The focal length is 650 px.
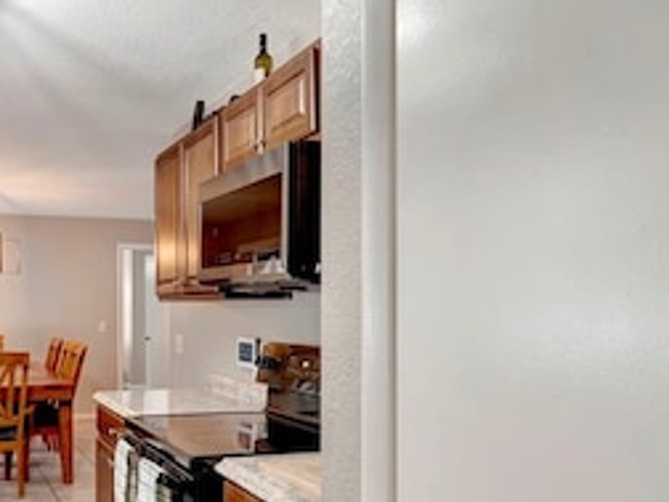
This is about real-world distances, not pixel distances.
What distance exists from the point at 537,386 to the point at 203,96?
2833 mm

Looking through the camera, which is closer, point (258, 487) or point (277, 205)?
point (258, 487)

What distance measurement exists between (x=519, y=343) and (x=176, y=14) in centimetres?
203

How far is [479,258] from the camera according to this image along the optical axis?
0.90 m

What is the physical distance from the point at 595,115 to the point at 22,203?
615 cm

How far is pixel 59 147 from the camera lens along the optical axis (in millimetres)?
4048

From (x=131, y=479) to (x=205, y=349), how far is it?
1424 millimetres

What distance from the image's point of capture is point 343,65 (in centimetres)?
120

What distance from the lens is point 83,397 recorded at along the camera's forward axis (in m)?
6.81

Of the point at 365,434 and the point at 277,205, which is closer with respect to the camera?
the point at 365,434

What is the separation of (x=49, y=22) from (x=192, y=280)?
3.73 feet

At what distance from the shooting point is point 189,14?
2428 mm

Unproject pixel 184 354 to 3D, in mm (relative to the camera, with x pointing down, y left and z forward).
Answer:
(607, 896, 3684)

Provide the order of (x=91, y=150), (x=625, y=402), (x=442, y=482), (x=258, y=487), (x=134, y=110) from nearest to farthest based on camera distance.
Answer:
(x=625, y=402) < (x=442, y=482) < (x=258, y=487) < (x=134, y=110) < (x=91, y=150)

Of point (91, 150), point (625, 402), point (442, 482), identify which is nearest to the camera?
point (625, 402)

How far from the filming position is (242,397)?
292cm

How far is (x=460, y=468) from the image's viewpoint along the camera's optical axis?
0.90 metres

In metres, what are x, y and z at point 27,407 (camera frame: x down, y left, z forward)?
(1.09, 2.14, 4.11)

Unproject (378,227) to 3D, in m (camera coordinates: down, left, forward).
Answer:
(-0.03, -0.05, 1.05)

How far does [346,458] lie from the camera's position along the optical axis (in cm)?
113

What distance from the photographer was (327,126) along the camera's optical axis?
1.23 meters

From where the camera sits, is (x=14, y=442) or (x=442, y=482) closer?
(x=442, y=482)

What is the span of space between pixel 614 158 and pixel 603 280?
12cm
